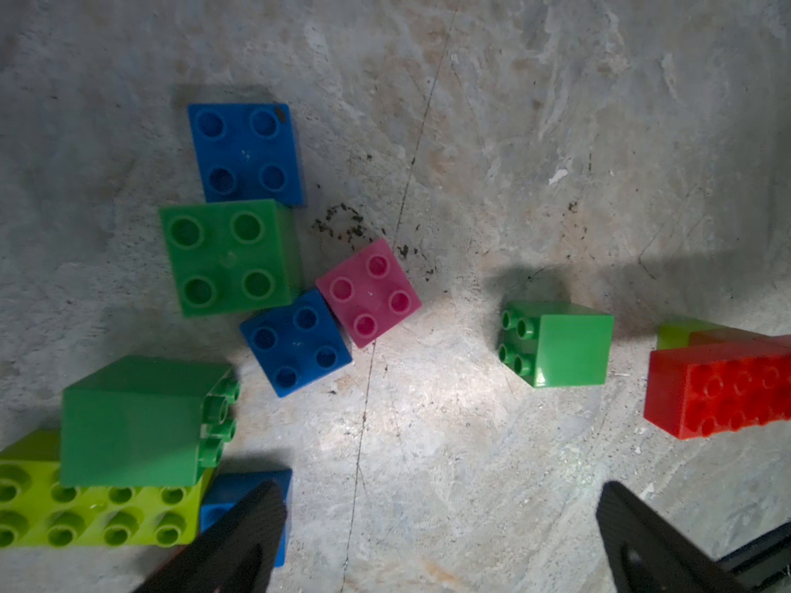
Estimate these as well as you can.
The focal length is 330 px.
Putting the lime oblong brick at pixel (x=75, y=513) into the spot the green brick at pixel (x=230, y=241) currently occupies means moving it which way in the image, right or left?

Right.

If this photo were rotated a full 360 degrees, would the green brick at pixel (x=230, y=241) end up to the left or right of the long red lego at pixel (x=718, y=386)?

Left.

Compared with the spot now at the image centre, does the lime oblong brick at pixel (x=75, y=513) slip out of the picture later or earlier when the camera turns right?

Earlier.

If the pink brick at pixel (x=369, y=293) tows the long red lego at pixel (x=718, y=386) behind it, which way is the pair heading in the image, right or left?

Left.

